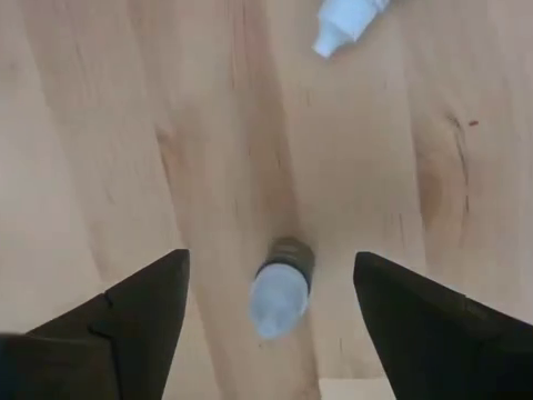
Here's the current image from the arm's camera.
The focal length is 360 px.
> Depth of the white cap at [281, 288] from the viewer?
The white cap at [281, 288] sits about 112 mm away.
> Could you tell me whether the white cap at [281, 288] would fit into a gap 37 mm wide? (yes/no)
Yes
